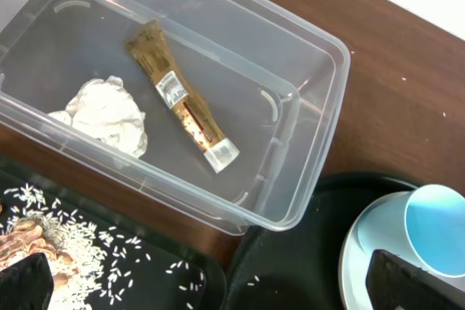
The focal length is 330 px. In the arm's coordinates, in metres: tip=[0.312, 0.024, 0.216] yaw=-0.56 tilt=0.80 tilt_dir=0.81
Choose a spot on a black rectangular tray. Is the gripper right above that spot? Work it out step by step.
Black rectangular tray: at (156, 303)
Where the gripper would land: (161, 265)
Error right in the picture ≈ -0.002 m
Error up in the picture ≈ -0.032 m
Picture right, in the arm's axes = (cos(yaw), sin(yaw)) = (cos(-0.56), sin(-0.56)) = (0.847, -0.531)
Picture up, in the arm's axes = (-sin(yaw), cos(yaw)) = (0.531, 0.847)
Move = error right * picture right + error up * picture up = -0.002 * (0.847, -0.531) + (-0.032) * (0.531, 0.847) = (-0.019, -0.026) m
New position = tip + move = (0.312, 0.024) + (-0.019, -0.026) = (0.293, -0.002) m
Distance to move = sqrt((-0.019)^2 + (-0.026)^2) = 0.032 m
Lined up (within 0.02 m)? 0.032 >= 0.02, so no
